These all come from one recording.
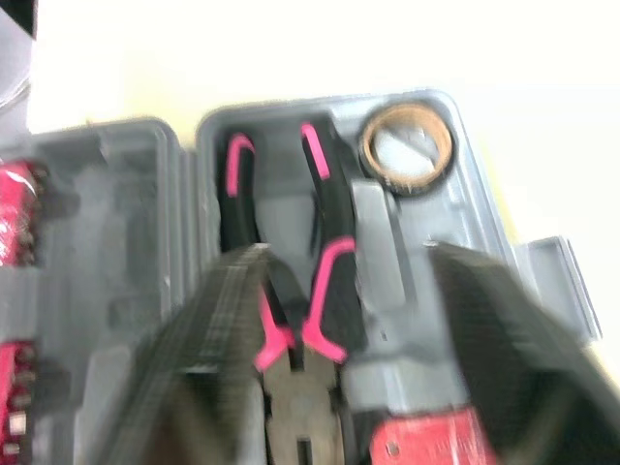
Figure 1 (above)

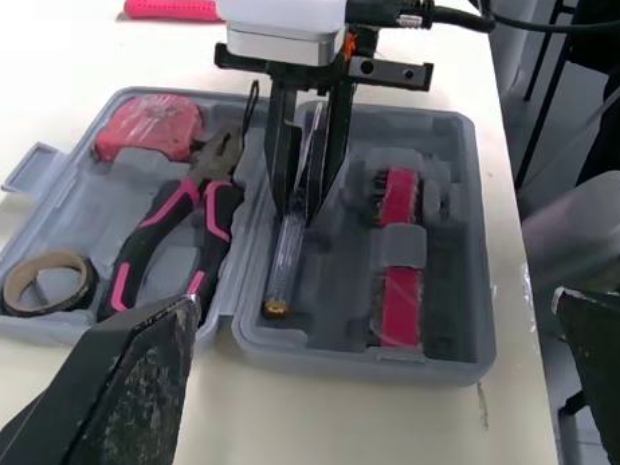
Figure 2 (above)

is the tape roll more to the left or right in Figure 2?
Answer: left
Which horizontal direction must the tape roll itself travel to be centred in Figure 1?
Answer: left
